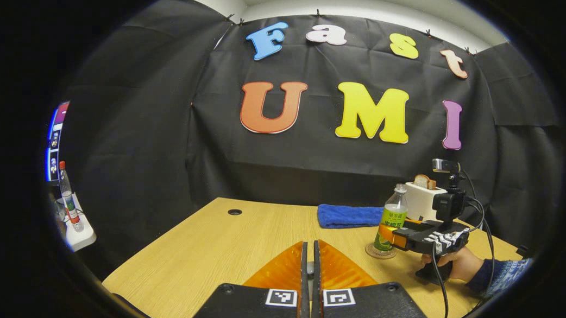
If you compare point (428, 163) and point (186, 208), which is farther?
point (186, 208)

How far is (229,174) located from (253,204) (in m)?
0.198

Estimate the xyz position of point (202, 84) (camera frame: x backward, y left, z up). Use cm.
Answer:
(-80.7, 45.6, 47.1)

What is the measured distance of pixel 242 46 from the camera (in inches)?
32.19

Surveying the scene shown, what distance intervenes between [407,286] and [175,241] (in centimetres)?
54.5

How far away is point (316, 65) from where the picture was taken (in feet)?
2.446

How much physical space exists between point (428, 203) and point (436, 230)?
33.2cm

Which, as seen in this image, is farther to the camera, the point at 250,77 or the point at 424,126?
the point at 250,77

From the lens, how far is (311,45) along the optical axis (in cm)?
76.4

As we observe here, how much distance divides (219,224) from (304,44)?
1.046 meters

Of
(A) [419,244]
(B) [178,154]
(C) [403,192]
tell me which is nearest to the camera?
(A) [419,244]

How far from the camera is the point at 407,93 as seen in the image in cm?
62.7

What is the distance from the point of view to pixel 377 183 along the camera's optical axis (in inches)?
24.83

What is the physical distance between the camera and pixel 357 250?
1.125 ft

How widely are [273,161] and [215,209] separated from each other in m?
0.319

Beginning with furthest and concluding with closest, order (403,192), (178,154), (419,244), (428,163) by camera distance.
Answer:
(178,154) → (428,163) → (403,192) → (419,244)

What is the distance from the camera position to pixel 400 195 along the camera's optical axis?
305mm

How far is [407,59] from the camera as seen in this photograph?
640 millimetres

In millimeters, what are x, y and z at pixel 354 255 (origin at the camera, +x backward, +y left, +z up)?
(-325, -164, -259)

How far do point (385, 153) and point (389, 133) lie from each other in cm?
10.3

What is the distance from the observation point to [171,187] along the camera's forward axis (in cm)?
69.9

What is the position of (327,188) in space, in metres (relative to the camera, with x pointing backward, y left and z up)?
(-0.674, -0.178, -0.135)

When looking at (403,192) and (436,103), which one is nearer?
(403,192)
